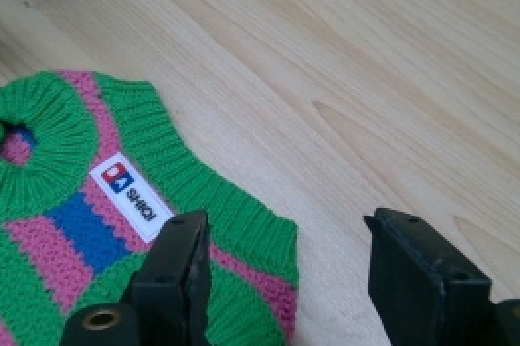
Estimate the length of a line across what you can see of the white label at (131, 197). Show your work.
True size ≈ 1.4 cm
Edges: (117, 209), (148, 184)
Apparent size = √((148 - 117)² + (209 - 184)²) = 40 px
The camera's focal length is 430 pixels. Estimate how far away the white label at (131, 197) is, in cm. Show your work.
Depth = focal length · true size / apparent size = 430 · 1.4 / 40 = 15.1 cm
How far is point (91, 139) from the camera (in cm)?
17.1
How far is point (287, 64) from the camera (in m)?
0.203
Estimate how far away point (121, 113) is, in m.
0.177
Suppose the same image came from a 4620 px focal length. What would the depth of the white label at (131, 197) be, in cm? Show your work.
Depth = focal length · true size / apparent size = 4620 · 1.4 / 40 = 161.7 cm
